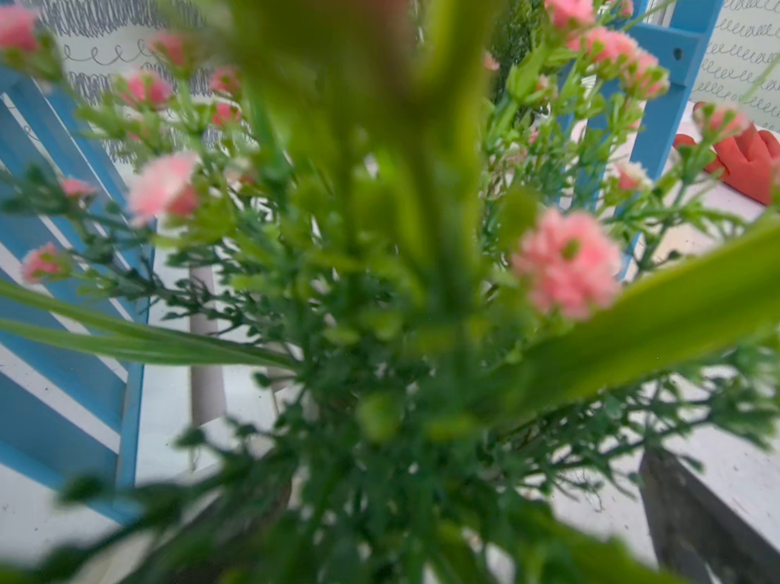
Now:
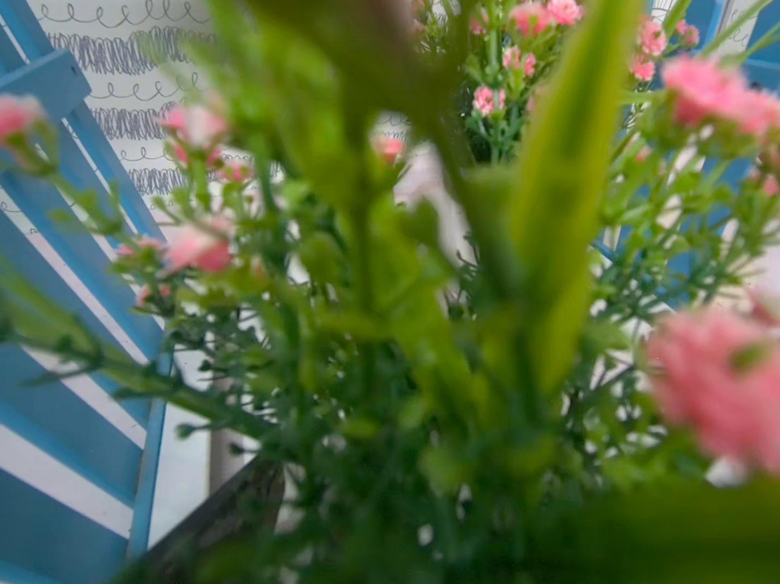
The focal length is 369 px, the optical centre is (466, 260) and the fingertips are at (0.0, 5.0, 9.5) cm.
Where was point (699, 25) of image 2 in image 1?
out of view
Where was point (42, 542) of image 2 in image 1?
[38, 437]
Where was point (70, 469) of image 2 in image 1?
[60, 389]
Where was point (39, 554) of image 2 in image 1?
[37, 446]
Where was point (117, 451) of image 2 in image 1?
[102, 383]
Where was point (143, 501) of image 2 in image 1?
[129, 426]
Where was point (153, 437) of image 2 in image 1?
[135, 375]
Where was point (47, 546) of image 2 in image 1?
[43, 441]
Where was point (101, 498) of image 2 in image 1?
[89, 418]
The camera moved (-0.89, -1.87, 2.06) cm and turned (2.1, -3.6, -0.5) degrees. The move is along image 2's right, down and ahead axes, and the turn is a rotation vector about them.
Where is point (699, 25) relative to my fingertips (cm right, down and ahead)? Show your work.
Match in image 1: out of view, so can't triangulate
Depth by eye: about 16.8 cm
Right of the camera: about 10.6 cm
Down from the camera: about -10.0 cm
From the fingertips = (right, down, depth) - fingertips = (10.6, -10.0, 16.8) - (0.0, 5.0, 9.5) = (10.6, -15.0, 7.3) cm
Is that point where the fingertips would close? no
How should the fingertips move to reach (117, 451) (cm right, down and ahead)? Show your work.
Match in image 1: (102, 383)
Lens distortion: small
With the camera's turn undone = (102, 383) rotated by (-2.1, 3.6, 0.5) degrees = (140, 388)
Disparity in y = 388 - 451 = -63 px
Pixels from centre = 388 - 260 = 128 px
Depth = (focal length * move down - pixels from centre * move ahead) / disparity = (369 * (-1.87) - 128 * 2.06) / (-63) = (-690.03 - 263.68) / (-63) = -953.71 / (-63) = 15.1 cm
Right of the camera: about -14.3 cm
Down from the camera: about 7.4 cm
From the fingertips = (right, down, depth) - fingertips = (-14.3, 7.4, 15.1) - (0.0, 5.0, 9.5) = (-14.3, 2.4, 5.6) cm
Is that point where the fingertips would close? no
